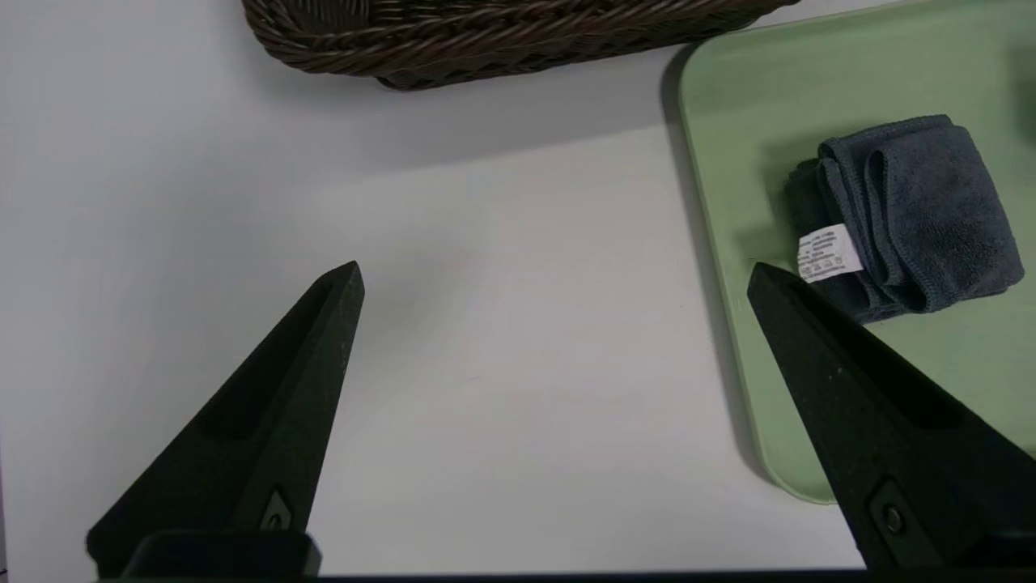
Determine whether the cloth is narrower than 5 centimetres. Yes or no?

No

Depth reading at the cloth?

Seen from the camera, the cloth lies at a depth of 26.0 centimetres.

